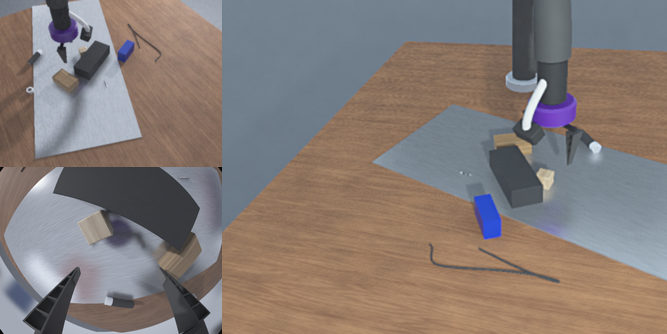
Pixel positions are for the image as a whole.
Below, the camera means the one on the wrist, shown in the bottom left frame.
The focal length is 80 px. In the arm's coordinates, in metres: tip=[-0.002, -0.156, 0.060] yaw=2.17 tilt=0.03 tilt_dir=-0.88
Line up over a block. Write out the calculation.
Block: at (96, 227)
Where the gripper would land: (119, 255)
Offset right in the image ≈ -0.025 m
Offset up in the image ≈ 0.044 m
Image right, in the arm's axes = (cos(yaw), sin(yaw)) = (cos(2.17), sin(2.17)) = (-0.564, 0.826)
Image up, in the arm's axes = (-sin(yaw), cos(yaw)) = (-0.826, -0.564)
Move = offset right · image right + offset up · image up = -0.025 · (-0.564, 0.826) + 0.044 · (-0.826, -0.564) = (-0.022, -0.045) m
New position = tip + move = (-0.002, -0.156) + (-0.022, -0.045) = (-0.024, -0.201) m
Length of the move = √((-0.022)² + (-0.045)²) = 0.050 m
Lined up already (within 0.02 m)? 0.050 ≥ 0.02, so no
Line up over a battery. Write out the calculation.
Battery: at (119, 302)
Where the gripper would land: (119, 255)
Offset right in the image ≈ 0.008 m
Offset up in the image ≈ -0.106 m
Image right, in the arm's axes = (cos(yaw), sin(yaw)) = (cos(2.17), sin(2.17)) = (-0.564, 0.826)
Image up, in the arm's axes = (-sin(yaw), cos(yaw)) = (-0.826, -0.564)
Move = offset right · image right + offset up · image up = 0.008 · (-0.564, 0.826) + (-0.106) · (-0.826, -0.564) = (0.083, 0.066) m
New position = tip + move = (-0.002, -0.156) + (0.083, 0.066) = (0.081, -0.090) m
Length of the move = √(0.083² + 0.066²) = 0.106 m
Lined up already (within 0.02 m)? 0.106 ≥ 0.02, so no
